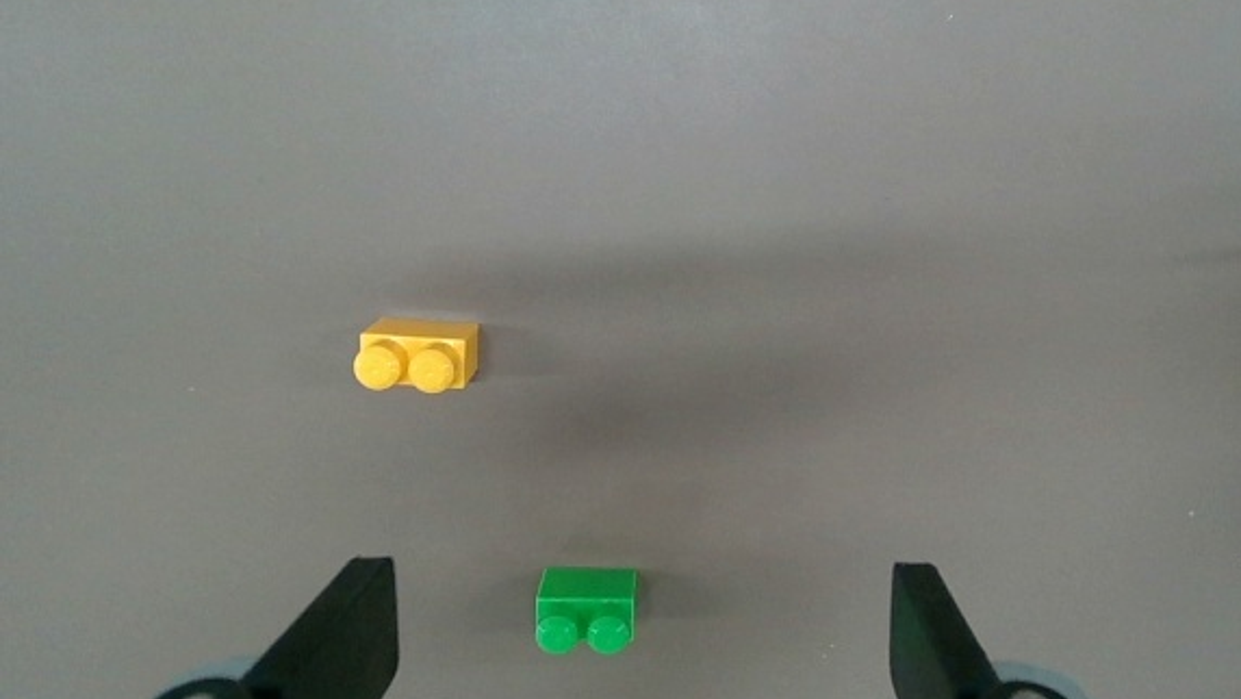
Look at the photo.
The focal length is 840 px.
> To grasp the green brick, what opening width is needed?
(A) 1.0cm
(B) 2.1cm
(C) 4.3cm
C
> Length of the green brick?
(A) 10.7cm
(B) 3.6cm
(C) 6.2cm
C
